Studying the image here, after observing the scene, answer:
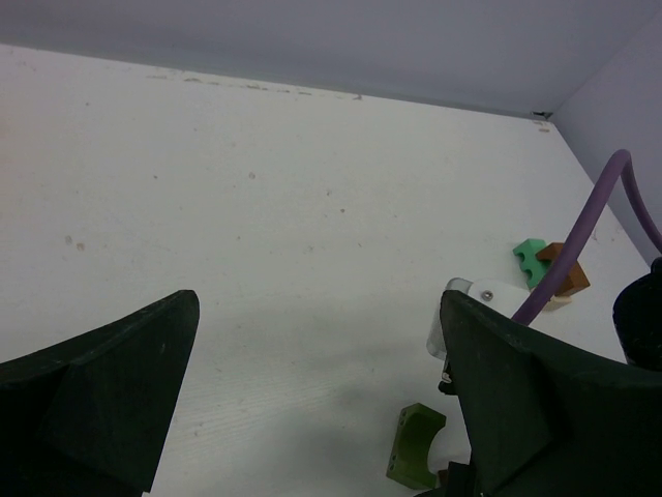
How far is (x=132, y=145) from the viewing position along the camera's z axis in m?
0.407

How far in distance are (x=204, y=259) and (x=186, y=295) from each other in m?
0.245

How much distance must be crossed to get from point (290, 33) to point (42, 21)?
0.282m

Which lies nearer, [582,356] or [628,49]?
[582,356]

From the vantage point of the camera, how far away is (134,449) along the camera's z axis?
0.102 meters

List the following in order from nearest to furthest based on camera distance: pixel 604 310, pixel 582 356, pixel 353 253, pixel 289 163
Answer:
pixel 582 356 → pixel 353 253 → pixel 289 163 → pixel 604 310

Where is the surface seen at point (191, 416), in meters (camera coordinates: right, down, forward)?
(-0.111, 0.126, 0.305)

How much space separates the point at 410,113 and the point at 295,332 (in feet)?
1.352

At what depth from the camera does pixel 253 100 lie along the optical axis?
50.6 cm

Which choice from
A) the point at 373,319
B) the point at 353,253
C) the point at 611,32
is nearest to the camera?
the point at 373,319

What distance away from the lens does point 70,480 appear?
0.260 ft

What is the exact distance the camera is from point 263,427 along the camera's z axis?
0.321 meters

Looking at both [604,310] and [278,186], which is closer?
[278,186]

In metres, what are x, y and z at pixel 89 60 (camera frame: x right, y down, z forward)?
(-0.275, -0.211, 0.441)

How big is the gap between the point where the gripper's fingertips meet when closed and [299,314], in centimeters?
23.8

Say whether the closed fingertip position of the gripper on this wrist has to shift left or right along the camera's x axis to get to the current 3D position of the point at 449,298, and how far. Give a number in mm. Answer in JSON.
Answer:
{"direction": "right", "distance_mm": 48}

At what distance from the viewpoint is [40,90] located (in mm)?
399

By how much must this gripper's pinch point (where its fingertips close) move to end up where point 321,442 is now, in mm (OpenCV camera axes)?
(-5, 133, 183)

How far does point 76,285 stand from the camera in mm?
321

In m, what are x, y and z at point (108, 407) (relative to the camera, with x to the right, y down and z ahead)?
(-0.052, 0.035, 0.091)

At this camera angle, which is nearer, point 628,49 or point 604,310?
point 604,310

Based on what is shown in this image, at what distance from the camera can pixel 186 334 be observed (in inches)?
5.42

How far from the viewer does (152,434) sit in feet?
0.369

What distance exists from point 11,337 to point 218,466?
177 mm

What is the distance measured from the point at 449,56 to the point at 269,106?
0.323 m

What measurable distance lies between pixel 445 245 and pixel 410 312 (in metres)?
0.117

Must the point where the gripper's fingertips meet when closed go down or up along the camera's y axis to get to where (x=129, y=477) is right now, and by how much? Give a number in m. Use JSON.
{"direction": "down", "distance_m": 0.032}
